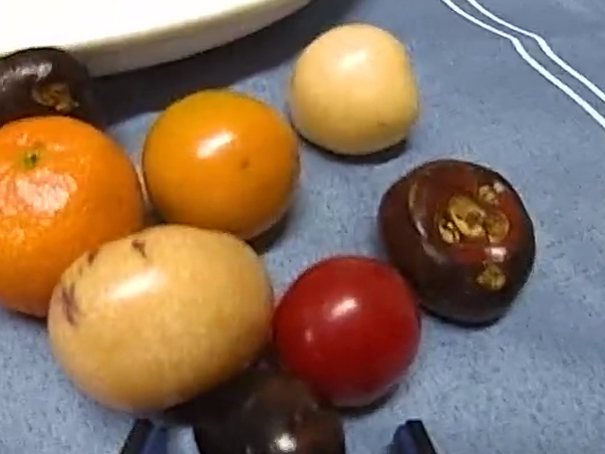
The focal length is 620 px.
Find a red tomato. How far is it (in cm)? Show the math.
Pixel: (347, 332)
Edges: (293, 282), (406, 373)
Span in pixels = √((406 - 293)² + (373 - 282)²) = 145 px
True span ≈ 2.9 cm
Depth = focal length · true span / span in pixels = 620 · 2.9 / 145 = 12.4 cm
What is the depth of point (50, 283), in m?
0.12
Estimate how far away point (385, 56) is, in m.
0.16
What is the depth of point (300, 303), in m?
0.12
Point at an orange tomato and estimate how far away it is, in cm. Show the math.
Pixel: (222, 162)
Edges: (144, 143), (297, 180)
Span in pixels = √((297 - 144)² + (180 - 143)²) = 157 px
True span ≈ 3.7 cm
Depth = focal length · true span / span in pixels = 620 · 3.7 / 157 = 14.6 cm
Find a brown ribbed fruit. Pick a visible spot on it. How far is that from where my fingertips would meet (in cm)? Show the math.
Where the fingertips would meet: at (273, 437), depth ≈ 13.1 cm
Brown ribbed fruit: at (458, 242), depth ≈ 13.8 cm
Forward = object depth - fingertip depth = 13.8 - 13.1 = 0.7 cm
Right of the fingertips ≈ 4.2 cm
Down from the fingertips ≈ -4.2 cm
Straight-line distance = √(forward² + right² + down²) = √(0.7² + 4.2² + (-4.2)²) = 6.0 cm
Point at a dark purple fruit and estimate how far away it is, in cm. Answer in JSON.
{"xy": [272, 448], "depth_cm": 10.3}
